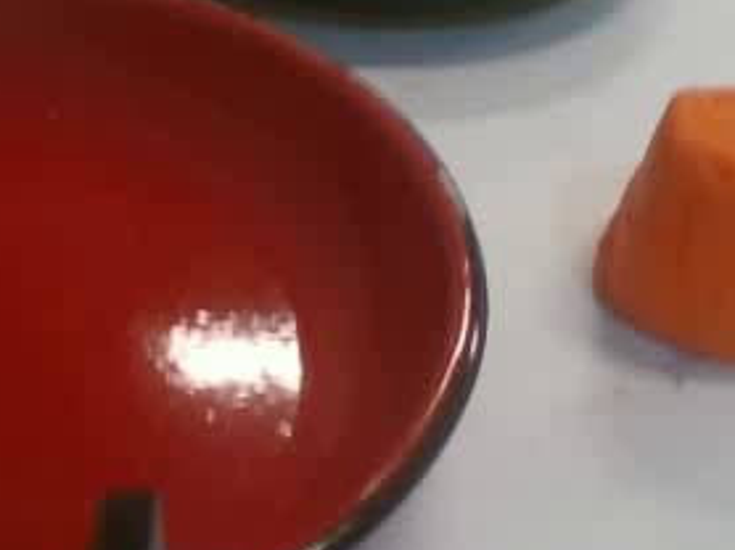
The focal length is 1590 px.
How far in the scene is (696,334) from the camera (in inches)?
15.44

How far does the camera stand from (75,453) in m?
0.33

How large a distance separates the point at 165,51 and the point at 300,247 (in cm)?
7.6

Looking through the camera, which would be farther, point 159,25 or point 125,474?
point 159,25

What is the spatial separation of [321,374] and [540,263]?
8.3cm

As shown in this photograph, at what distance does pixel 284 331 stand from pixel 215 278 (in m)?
0.03

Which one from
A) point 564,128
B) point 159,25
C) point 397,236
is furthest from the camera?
point 564,128

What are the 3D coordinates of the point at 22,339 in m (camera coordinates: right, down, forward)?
(-0.078, 0.015, 0.358)

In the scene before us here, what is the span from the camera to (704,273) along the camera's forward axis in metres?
0.38

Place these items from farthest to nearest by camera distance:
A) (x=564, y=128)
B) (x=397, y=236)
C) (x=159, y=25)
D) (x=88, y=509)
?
(x=564, y=128) > (x=159, y=25) > (x=397, y=236) > (x=88, y=509)

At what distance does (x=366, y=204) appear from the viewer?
0.39 m

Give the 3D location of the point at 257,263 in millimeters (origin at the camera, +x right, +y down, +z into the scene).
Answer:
(-27, -3, 391)

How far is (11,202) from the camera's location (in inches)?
15.69

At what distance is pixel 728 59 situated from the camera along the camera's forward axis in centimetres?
51.8

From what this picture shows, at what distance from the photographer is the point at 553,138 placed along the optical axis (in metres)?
0.47

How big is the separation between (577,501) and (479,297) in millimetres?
48

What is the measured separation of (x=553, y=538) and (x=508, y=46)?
0.684 feet

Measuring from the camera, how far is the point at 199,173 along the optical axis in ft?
1.36

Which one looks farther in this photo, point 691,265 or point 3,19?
point 3,19

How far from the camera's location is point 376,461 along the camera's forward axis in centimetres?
31.1

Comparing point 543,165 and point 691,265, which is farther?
point 543,165

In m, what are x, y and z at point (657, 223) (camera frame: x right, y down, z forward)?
(0.068, -0.012, 0.387)

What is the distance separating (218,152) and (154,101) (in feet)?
0.08
